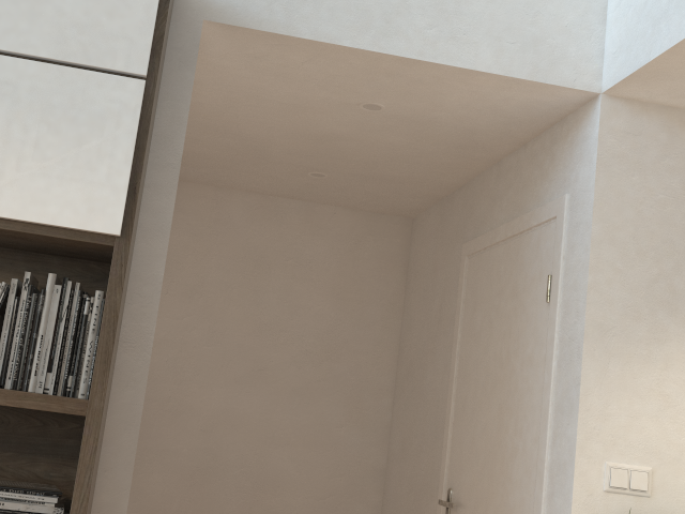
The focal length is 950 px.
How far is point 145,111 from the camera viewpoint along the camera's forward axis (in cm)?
225

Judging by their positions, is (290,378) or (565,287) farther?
(290,378)

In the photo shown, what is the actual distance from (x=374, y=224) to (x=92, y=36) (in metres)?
2.67

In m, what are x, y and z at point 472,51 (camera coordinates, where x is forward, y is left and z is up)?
(2.81, -0.38, 0.60)

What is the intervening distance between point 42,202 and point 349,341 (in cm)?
266

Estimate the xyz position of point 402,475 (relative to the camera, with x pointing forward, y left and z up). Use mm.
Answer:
(4295, -269, -981)

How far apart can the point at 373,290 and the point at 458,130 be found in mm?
1506

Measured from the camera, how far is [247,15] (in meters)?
2.68

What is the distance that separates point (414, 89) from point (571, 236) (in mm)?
664

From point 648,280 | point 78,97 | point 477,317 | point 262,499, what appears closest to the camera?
point 78,97

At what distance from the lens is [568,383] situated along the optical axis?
280 cm

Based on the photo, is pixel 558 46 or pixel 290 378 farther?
pixel 290 378

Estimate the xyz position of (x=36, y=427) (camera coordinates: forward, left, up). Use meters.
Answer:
(2.39, 0.78, -0.44)

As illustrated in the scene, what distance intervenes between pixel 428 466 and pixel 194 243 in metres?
1.54

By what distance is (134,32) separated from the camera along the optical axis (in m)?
2.25

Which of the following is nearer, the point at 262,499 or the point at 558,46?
the point at 558,46

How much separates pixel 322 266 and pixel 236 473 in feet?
3.53

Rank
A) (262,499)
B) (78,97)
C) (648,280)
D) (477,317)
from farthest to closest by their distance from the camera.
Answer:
(262,499), (477,317), (648,280), (78,97)

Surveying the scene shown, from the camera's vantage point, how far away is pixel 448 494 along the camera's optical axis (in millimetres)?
3634

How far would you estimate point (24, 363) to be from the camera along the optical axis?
2.20 m

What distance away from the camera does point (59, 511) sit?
2.15m

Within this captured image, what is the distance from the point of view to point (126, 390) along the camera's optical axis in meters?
2.46

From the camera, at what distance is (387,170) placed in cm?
398
